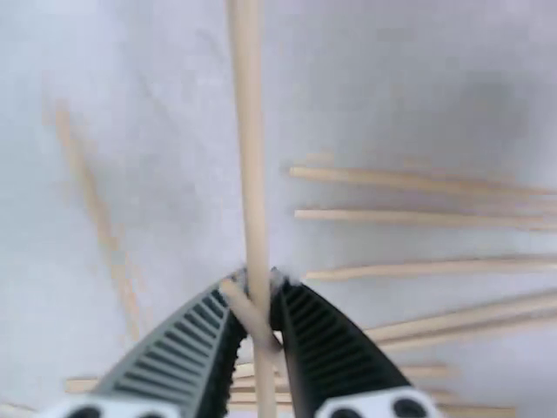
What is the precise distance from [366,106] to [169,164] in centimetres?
6.9

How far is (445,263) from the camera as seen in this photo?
0.156 meters

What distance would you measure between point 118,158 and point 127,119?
0.57 inches

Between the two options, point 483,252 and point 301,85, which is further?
point 483,252

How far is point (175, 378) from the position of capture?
89 millimetres

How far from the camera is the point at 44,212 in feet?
0.481

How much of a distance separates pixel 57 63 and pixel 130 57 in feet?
0.076

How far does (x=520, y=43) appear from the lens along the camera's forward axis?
0.118 meters

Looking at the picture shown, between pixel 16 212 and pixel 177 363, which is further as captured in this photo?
pixel 16 212

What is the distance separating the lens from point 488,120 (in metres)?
0.130

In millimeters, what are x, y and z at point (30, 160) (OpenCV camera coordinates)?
(-83, -15, 137)

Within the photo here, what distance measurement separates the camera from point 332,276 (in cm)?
15.8

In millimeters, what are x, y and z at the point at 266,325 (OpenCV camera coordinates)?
(-1, 38, 124)

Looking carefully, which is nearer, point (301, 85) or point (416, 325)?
point (301, 85)

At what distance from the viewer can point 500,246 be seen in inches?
6.03

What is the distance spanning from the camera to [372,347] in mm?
98

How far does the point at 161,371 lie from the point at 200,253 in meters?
0.065

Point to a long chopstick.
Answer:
(248, 131)
